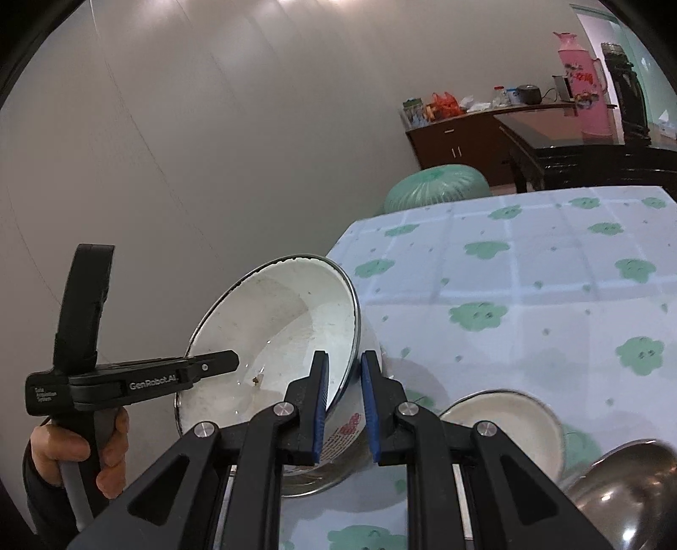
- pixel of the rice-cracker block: no rice-cracker block visible
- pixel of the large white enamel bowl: (279, 322)
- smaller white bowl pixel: (530, 430)
